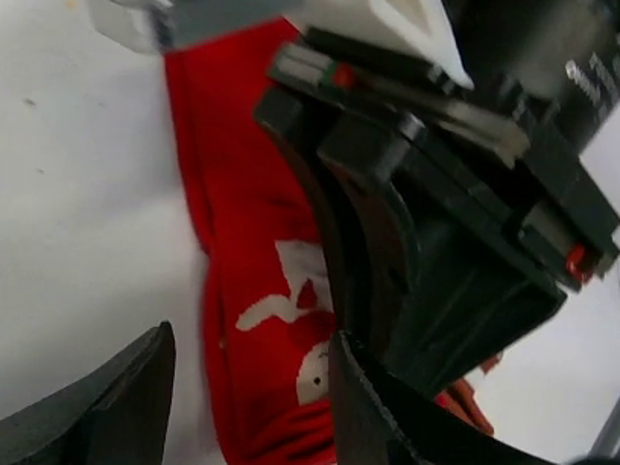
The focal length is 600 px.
nearer the camera, pixel (421, 452) or pixel (286, 438) = pixel (421, 452)
3D distance between pixel (421, 452) and pixel (286, 438) (cm) = 13.1
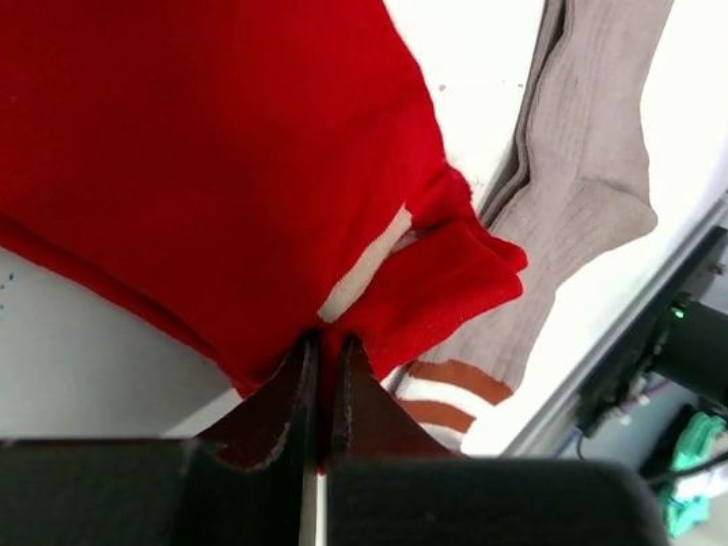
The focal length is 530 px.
nearer the camera, pixel (80, 423) or pixel (395, 294) = pixel (80, 423)
3D distance between pixel (163, 211) and pixel (167, 269) (cm) = 1.2
